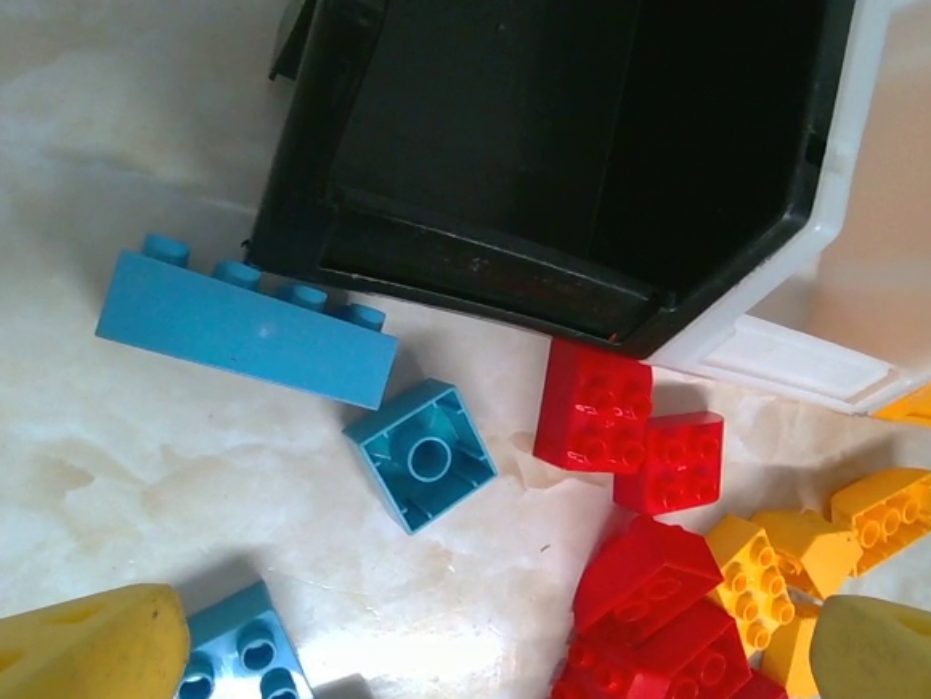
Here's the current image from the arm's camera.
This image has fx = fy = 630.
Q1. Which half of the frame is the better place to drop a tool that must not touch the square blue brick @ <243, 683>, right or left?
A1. right

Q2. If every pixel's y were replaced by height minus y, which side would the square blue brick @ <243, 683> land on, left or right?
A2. left

